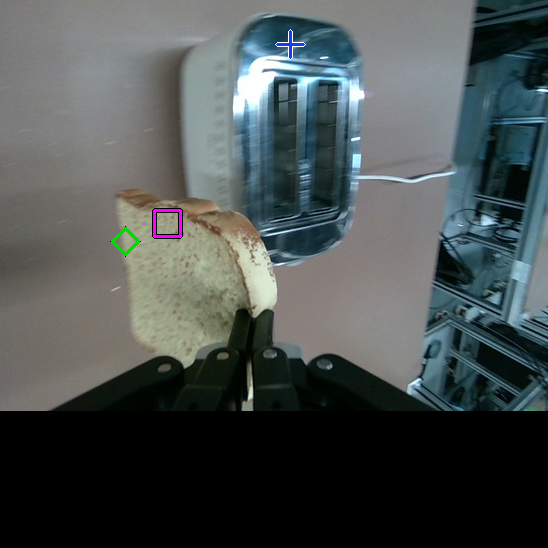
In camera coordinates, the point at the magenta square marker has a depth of 18.7 cm.
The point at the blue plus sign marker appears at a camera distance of 29.6 cm.
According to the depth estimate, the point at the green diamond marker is 20.5 cm from the camera.
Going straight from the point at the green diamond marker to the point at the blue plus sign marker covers 21.8 cm.
